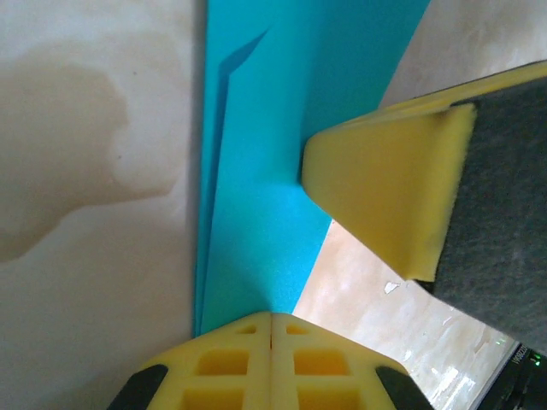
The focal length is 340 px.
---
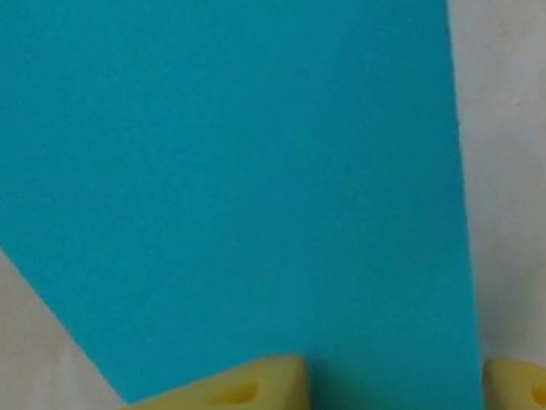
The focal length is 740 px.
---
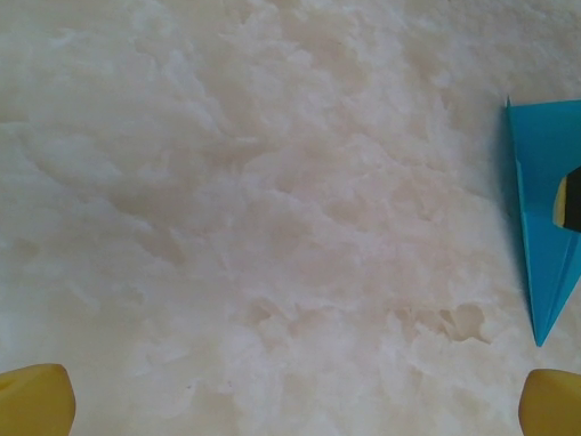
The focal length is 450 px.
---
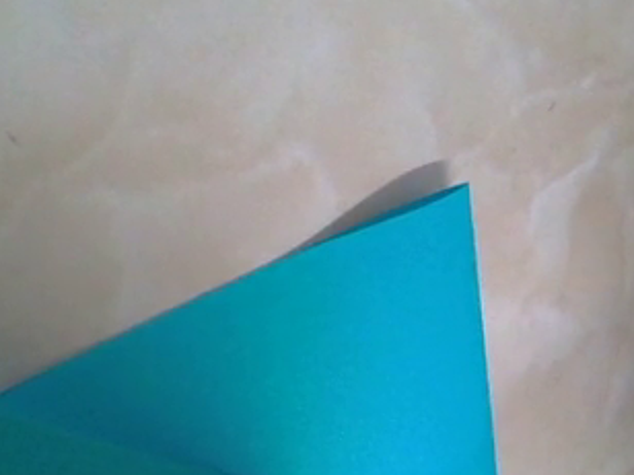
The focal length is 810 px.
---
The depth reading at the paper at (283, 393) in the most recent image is 0.09 m.
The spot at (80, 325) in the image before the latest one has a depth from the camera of 0.21 m.
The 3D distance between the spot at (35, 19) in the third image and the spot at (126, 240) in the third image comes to 0.14 m.
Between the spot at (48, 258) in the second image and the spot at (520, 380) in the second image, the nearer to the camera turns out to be the spot at (520, 380) in the second image.
